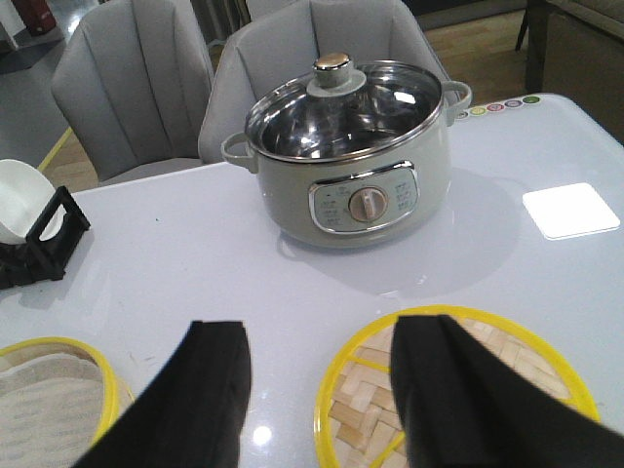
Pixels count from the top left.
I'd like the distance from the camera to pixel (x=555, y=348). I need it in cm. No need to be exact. ~44 cm
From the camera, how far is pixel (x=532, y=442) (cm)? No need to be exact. ~6 cm
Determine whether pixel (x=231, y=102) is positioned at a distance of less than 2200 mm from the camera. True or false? true
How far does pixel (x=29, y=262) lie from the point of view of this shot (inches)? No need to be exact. ~26 in
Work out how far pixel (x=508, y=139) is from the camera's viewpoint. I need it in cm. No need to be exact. ~70 cm
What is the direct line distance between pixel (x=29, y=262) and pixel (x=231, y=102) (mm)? ~439 mm
